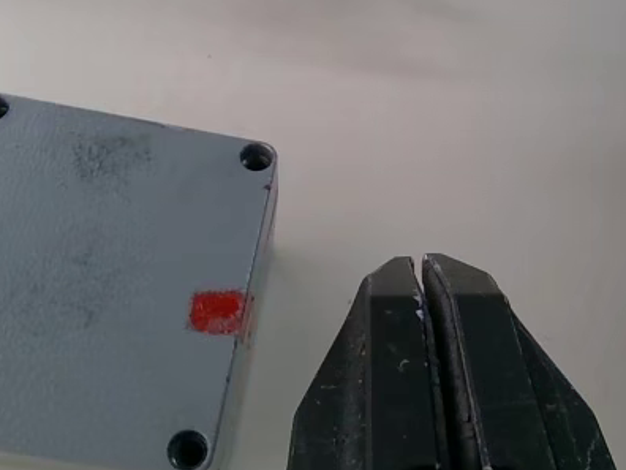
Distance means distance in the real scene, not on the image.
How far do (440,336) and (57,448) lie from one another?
0.081 m

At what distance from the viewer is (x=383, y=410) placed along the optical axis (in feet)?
0.207

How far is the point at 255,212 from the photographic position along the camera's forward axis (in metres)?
0.142

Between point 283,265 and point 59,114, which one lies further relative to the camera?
point 283,265

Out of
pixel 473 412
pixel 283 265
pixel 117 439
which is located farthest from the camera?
pixel 283 265

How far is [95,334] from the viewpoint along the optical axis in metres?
0.127

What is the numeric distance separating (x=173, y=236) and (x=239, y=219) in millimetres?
15

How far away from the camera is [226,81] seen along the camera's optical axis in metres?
0.227

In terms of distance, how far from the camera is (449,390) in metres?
0.068

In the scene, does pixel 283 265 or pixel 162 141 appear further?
pixel 283 265

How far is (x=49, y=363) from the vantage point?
124 mm

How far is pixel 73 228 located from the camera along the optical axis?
137 millimetres

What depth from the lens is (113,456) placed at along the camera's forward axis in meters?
0.118

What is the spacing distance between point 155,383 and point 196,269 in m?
0.025

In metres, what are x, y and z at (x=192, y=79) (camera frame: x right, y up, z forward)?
(-0.043, 0.056, 0.226)

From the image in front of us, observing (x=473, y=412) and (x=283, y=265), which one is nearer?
(x=473, y=412)

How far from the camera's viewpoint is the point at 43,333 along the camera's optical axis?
12.6cm

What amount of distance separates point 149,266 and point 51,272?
0.020 m

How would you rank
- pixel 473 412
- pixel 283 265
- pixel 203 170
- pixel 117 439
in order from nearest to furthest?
pixel 473 412 < pixel 117 439 < pixel 203 170 < pixel 283 265

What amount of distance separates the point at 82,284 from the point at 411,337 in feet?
0.276

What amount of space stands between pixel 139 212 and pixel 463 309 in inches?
3.44

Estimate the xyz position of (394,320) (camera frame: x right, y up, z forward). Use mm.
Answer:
(10, -10, 74)

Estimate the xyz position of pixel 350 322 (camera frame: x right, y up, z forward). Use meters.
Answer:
(0.005, -0.011, 0.078)
